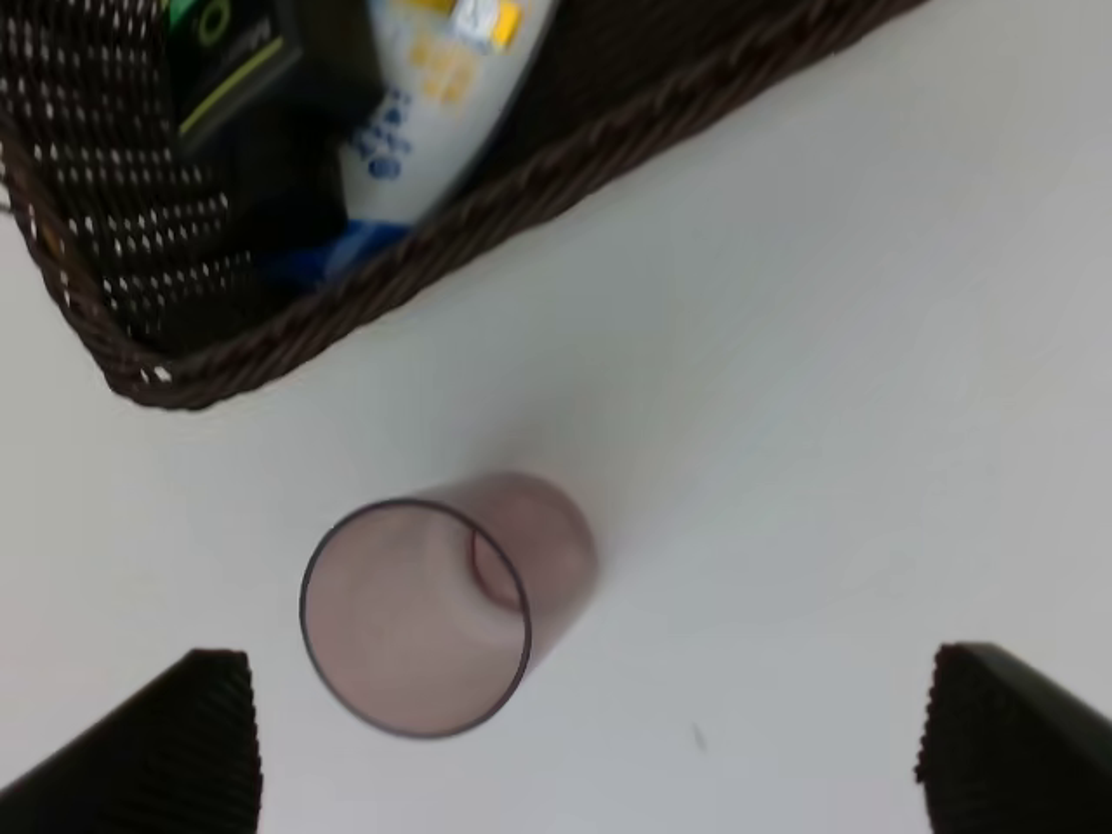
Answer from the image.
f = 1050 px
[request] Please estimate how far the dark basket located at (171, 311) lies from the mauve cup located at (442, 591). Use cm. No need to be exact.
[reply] roughly 13 cm
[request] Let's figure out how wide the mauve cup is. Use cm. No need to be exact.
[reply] roughly 6 cm
